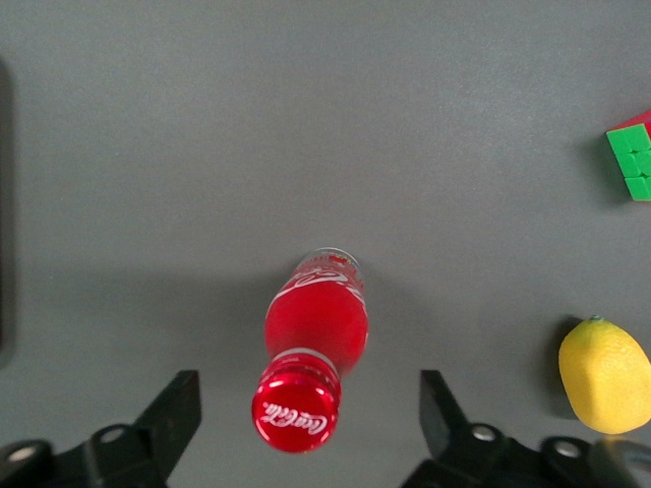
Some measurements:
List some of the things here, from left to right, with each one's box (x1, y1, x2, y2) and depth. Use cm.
1. red coca-cola bottle: [252, 248, 368, 452]; 17.6 cm
2. yellow lemon: [558, 316, 651, 434]; 26.6 cm

